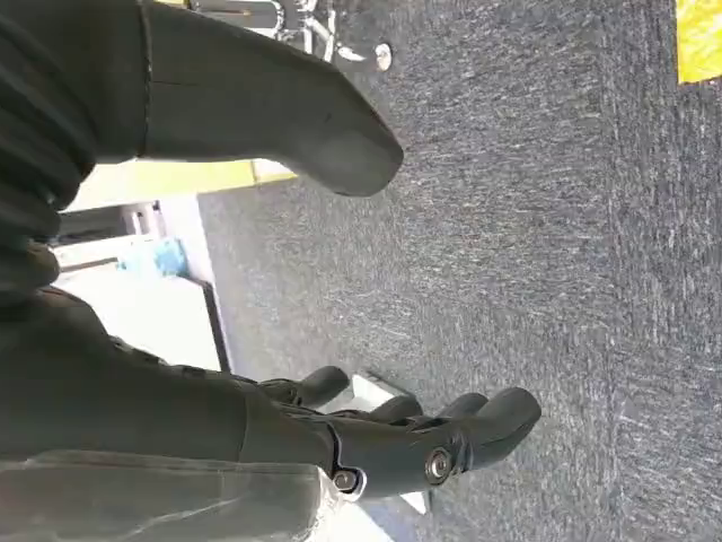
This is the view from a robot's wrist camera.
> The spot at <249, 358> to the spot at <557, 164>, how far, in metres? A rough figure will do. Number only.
1.69
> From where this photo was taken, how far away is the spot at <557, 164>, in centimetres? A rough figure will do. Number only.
64
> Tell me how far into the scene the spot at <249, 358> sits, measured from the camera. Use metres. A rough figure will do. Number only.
2.08
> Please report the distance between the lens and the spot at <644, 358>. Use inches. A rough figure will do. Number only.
23
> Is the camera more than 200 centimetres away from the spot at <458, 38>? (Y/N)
N
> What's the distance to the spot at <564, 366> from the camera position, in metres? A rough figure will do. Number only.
0.71
